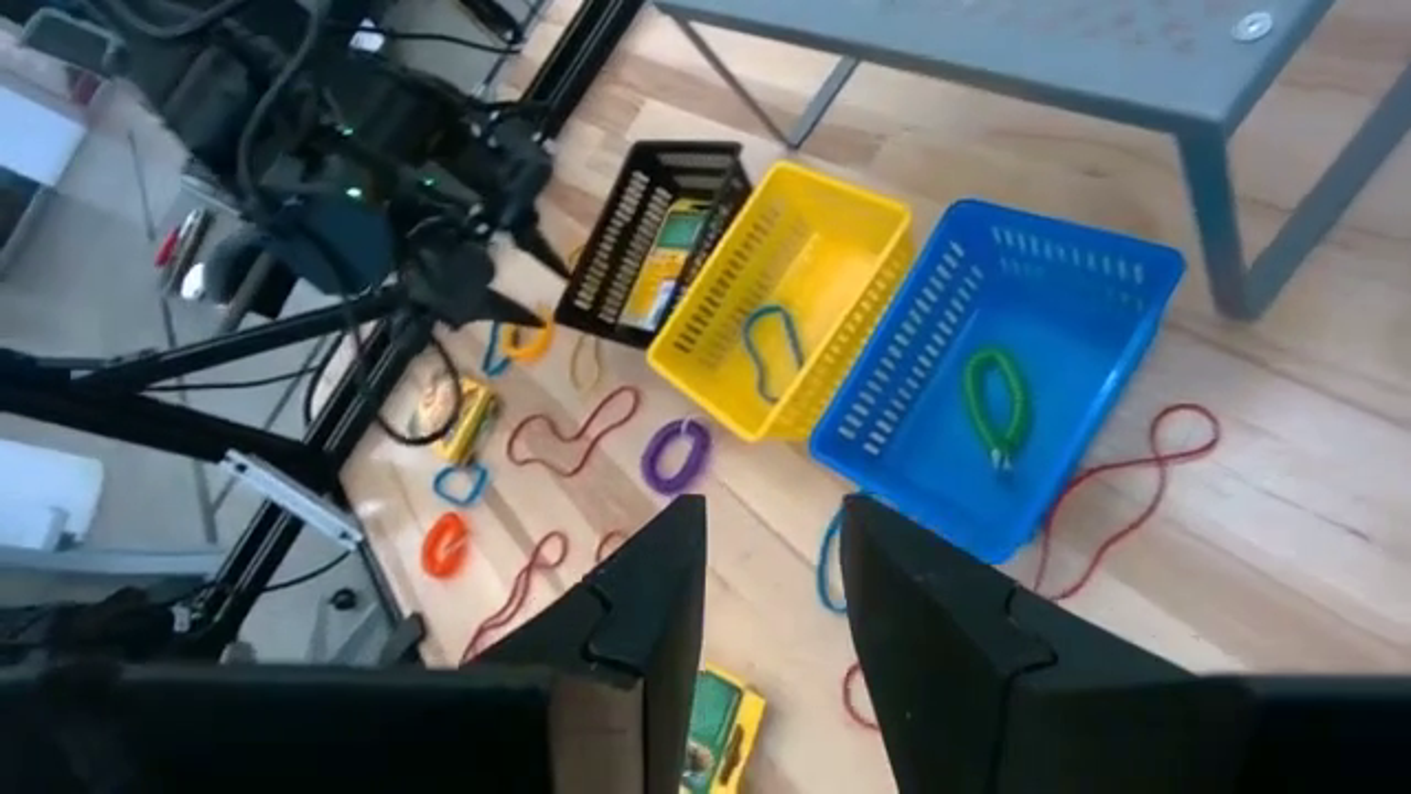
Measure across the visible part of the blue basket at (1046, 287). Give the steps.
Actual size ≈ 11.5 cm
Edge pixels: (895, 295), (1103, 420)
Apparent size = √((1103 − 895)² + (420 − 295)²) = 243 px
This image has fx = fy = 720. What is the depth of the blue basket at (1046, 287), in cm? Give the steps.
Distance = focal length × actual size ÷ apparent size = 720 × 11.5 ÷ 243 = 34.1 cm
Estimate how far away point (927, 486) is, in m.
0.380
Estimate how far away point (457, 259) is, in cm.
46.7
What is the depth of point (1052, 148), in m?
0.406
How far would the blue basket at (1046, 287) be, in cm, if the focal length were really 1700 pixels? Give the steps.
Distance = focal length × actual size ÷ apparent size = 1700 × 11.5 ÷ 243 = 80.5 cm
